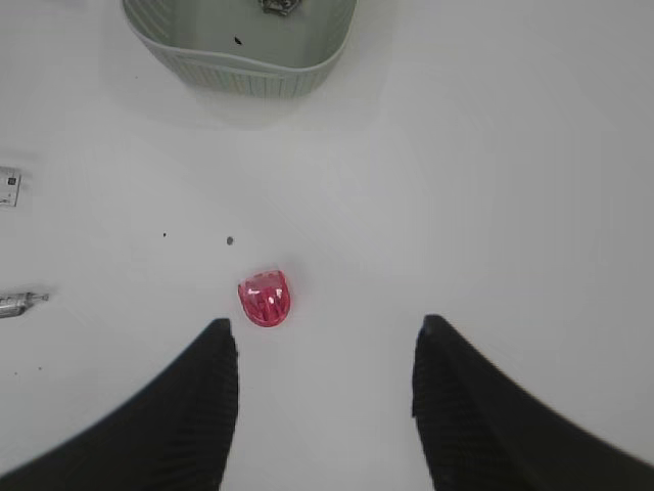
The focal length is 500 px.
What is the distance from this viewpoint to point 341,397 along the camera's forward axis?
15.50 inches

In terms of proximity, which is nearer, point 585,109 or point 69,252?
point 69,252

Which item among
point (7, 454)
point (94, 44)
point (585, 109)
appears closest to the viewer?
point (7, 454)

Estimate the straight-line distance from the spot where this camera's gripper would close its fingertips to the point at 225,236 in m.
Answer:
0.29

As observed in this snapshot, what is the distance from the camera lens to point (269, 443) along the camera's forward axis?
1.263 ft

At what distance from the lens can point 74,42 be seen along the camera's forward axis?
401 mm

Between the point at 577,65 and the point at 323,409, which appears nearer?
the point at 323,409

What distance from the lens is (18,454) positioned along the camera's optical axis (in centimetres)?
36.7

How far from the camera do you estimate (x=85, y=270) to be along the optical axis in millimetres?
384

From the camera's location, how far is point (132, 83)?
40.2 cm

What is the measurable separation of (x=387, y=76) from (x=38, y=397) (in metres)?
0.37

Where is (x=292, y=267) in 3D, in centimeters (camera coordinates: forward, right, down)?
(40.0, -2.9, 3.3)

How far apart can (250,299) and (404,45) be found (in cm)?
24.6

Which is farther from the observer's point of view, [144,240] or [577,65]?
[577,65]

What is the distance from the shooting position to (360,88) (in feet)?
1.38

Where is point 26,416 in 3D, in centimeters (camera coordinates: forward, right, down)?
(37.0, -22.2, 14.0)

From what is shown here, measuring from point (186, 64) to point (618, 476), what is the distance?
334mm

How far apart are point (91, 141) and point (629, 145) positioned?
0.45 metres

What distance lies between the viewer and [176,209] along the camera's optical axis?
1.298 ft

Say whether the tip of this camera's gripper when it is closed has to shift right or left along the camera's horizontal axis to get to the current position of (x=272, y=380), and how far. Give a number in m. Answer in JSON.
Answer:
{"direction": "left", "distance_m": 0.043}

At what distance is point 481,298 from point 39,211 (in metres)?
0.35

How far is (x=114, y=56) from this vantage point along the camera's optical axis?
0.40 meters

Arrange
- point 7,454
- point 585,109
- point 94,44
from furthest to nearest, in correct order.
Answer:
1. point 585,109
2. point 94,44
3. point 7,454

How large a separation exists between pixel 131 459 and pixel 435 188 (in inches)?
14.78

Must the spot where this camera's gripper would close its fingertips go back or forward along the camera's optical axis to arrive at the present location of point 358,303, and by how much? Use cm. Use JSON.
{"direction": "forward", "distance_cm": 28.1}

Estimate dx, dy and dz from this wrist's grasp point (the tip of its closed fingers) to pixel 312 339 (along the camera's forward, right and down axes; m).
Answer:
(0.275, -0.012, 0.064)

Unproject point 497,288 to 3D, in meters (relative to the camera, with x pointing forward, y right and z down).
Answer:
(0.415, 0.138, 0.052)
